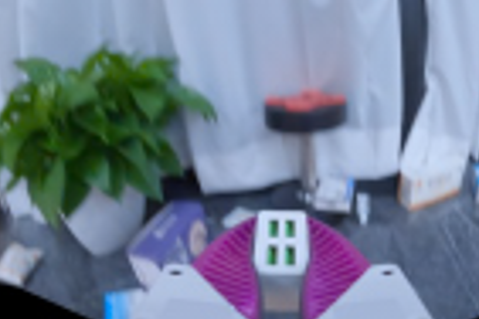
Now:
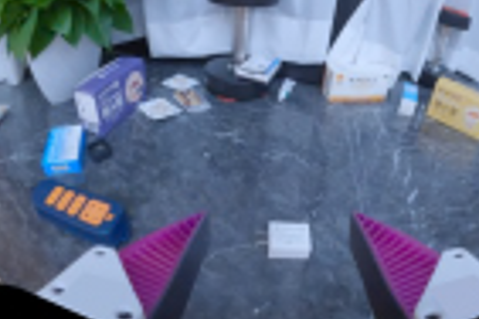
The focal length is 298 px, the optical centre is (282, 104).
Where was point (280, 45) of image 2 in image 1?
[349, 162]
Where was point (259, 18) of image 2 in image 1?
[323, 136]
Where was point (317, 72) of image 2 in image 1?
[392, 183]
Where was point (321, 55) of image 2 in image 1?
[394, 164]
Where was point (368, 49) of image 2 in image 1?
[437, 144]
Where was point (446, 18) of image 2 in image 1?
out of view
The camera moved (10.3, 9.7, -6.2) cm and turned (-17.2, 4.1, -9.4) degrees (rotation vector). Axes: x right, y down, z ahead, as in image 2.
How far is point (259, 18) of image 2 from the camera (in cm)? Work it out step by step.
Match in image 1: (323, 136)
Lens distortion: small
Without the rotation = (323, 136) rotated by (17.2, -4.1, 9.4) degrees = (303, 51)
Shift in x = 303 − 259 = 44 px
Pixels from centre = 303 − 282 = 21 px
Depth = (focal length × move right − pixels from centre × move ahead) / shift = (298 × 10.3 − 21 × (-6.2)) / 44 = (3069.4 − (-130.2)) / 44 = 3199.6 / 44 = 72.7 cm
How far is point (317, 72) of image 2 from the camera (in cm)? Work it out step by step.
Match in image 1: (392, 183)
Lens distortion: too large to triangulate
Depth by eye ≈ 77.1 cm
